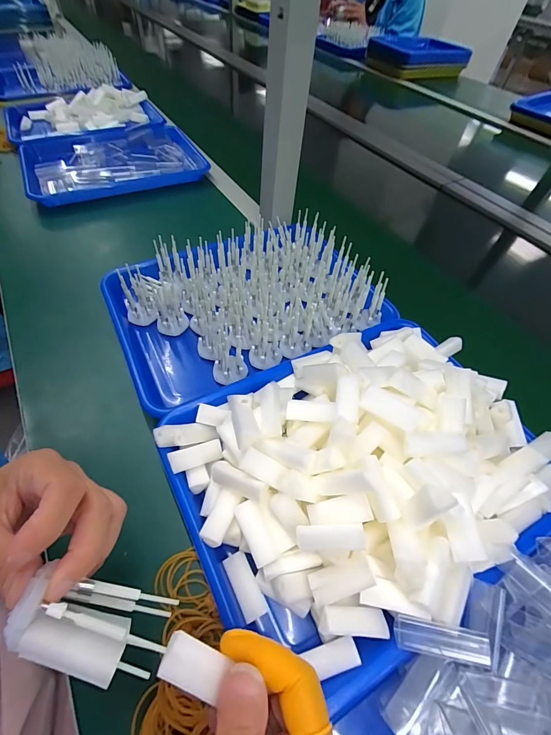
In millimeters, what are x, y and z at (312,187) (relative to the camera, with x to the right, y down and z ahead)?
(132, -668, 1248)

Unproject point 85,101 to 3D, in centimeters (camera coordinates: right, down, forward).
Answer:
(-49.2, -68.3, 82.9)

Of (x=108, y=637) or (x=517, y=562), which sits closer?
(x=108, y=637)

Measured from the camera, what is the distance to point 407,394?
0.286m

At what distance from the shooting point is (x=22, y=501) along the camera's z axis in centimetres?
18.6

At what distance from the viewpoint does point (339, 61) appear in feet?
4.915

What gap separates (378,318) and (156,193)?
0.506 meters

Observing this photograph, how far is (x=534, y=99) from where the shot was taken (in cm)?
115.9

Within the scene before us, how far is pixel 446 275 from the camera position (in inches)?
55.56

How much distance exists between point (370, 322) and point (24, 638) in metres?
0.415

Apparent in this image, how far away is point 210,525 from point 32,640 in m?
0.119

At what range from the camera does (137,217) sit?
593 mm

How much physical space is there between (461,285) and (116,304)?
1390 mm

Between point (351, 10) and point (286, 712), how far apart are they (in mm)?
2468

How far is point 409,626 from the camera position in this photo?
0.237m

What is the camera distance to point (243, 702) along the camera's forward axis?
0.468ft

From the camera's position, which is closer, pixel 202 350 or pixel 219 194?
pixel 202 350

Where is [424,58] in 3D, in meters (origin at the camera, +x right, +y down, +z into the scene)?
(0.551, -1.158, 1.289)

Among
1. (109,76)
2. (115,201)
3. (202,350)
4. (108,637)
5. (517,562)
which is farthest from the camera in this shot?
(109,76)

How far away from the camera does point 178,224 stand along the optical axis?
0.598m

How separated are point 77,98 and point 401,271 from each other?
1.262 meters

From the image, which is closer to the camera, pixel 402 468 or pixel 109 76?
pixel 402 468

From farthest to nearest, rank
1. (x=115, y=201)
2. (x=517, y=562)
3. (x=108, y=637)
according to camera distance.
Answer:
(x=115, y=201) > (x=517, y=562) > (x=108, y=637)
